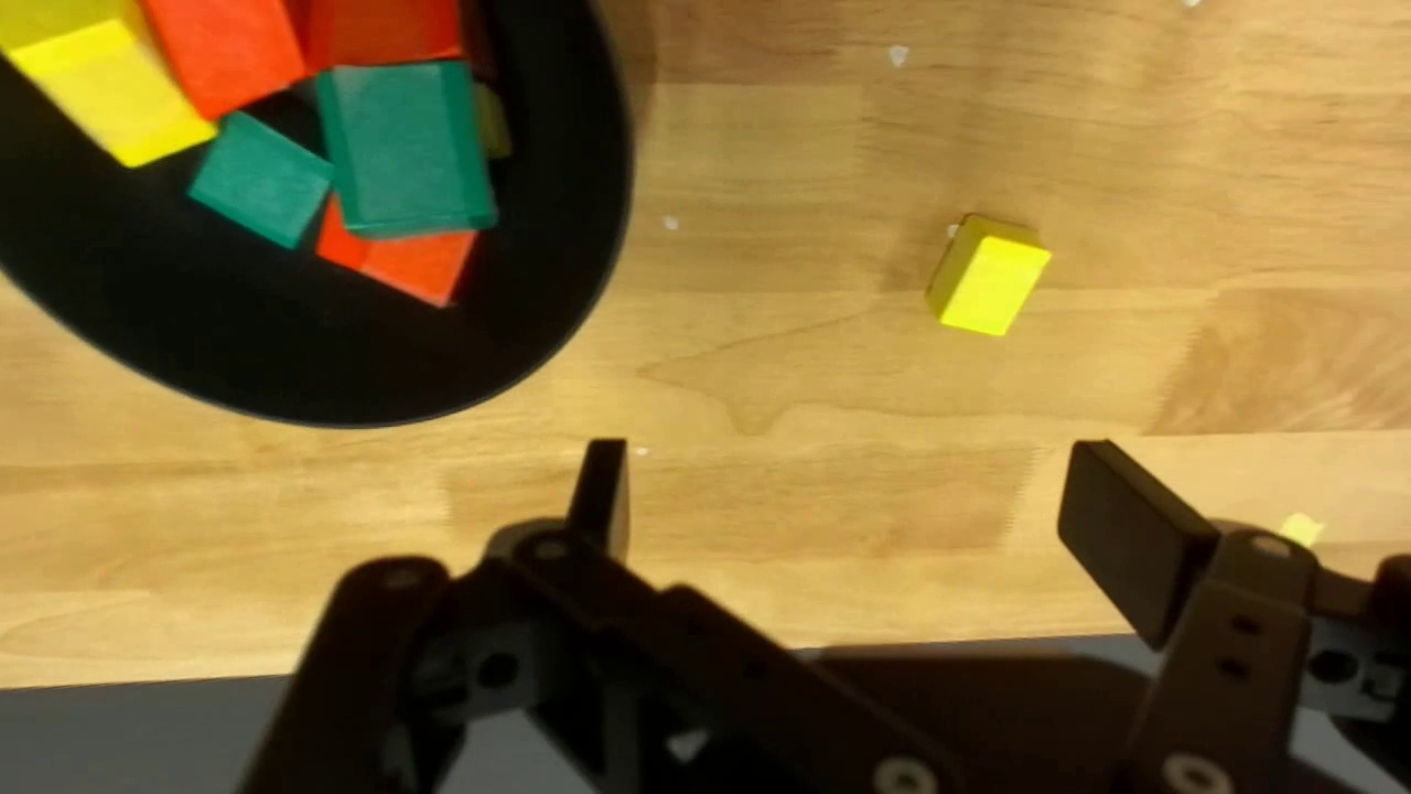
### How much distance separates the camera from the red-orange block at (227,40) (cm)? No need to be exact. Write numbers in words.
twenty centimetres

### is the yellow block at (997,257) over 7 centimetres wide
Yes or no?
no

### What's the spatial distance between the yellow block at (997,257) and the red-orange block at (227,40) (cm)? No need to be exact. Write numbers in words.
twenty-four centimetres

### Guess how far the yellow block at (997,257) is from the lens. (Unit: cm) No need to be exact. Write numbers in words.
twenty-nine centimetres

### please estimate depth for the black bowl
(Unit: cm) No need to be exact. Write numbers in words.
twenty-six centimetres

